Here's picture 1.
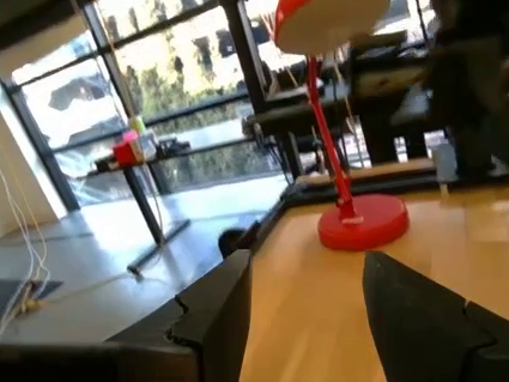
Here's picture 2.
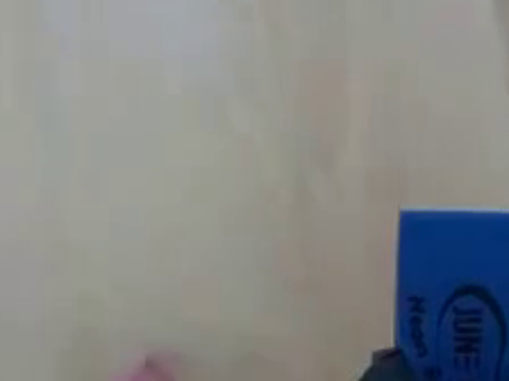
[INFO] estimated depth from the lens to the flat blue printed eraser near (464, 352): 9.5 cm
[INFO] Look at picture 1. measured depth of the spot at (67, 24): 364.5 cm
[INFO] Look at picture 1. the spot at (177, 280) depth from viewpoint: 245.3 cm
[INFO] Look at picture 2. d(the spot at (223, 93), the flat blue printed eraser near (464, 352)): 8.1 cm
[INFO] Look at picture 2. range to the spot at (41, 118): 15.7 cm
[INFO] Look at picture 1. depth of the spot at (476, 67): 20.8 cm
